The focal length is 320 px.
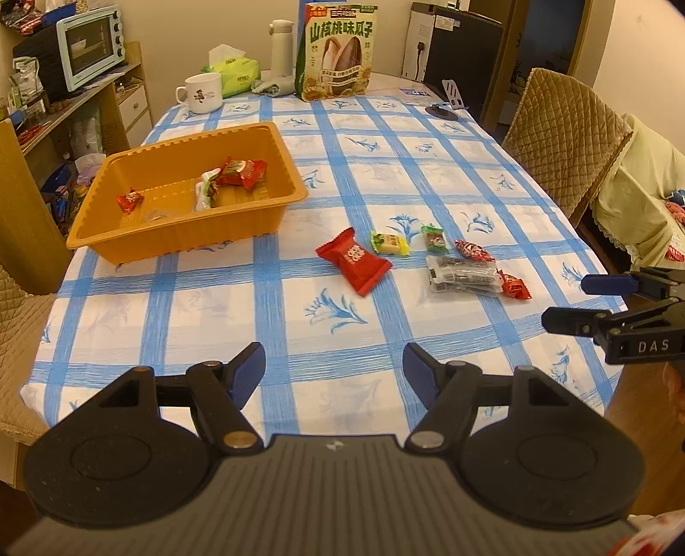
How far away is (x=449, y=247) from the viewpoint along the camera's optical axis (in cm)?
38.3

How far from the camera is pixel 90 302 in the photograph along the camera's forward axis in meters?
0.288

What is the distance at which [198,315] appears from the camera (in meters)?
0.294

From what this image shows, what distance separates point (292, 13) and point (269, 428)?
4.806 ft

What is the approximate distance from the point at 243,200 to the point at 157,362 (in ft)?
0.805

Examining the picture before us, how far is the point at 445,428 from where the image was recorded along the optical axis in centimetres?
6.2

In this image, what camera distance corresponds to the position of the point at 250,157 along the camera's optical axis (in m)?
0.458

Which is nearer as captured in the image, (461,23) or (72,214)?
(72,214)

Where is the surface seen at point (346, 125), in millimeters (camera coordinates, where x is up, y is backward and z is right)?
(295, -602, 26)

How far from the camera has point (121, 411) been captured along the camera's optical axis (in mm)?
61

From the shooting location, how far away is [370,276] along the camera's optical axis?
32.8 cm

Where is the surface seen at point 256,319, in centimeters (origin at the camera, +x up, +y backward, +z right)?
(-4.7, -29.8, -7.5)

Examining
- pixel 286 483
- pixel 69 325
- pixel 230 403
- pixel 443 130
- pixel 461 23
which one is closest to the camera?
pixel 286 483

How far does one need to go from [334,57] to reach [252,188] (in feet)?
1.442

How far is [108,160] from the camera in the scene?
0.373 metres

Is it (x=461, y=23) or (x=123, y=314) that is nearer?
(x=123, y=314)

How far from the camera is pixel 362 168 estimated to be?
48.7 cm

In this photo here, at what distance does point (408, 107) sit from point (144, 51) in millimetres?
1255

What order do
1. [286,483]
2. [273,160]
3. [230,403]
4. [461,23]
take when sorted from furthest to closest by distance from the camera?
[461,23] → [273,160] → [230,403] → [286,483]

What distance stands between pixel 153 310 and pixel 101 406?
260mm

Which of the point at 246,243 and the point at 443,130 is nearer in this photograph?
the point at 246,243

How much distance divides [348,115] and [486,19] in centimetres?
85.6

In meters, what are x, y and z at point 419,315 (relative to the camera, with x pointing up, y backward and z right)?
(-0.046, -0.313, 0.087)
